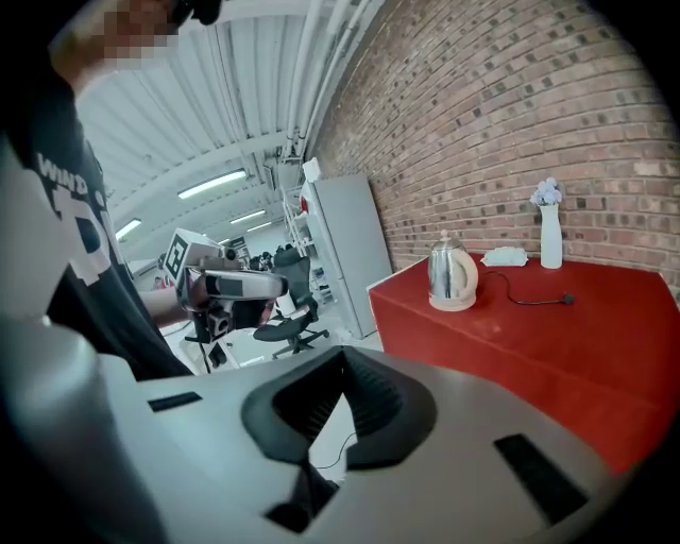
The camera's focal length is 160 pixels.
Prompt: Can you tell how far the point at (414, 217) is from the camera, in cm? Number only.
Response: 112

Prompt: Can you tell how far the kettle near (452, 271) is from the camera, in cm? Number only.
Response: 41

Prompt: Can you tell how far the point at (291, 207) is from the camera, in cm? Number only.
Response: 245

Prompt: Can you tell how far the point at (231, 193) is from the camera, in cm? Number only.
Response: 342

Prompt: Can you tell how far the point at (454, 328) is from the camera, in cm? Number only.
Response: 37

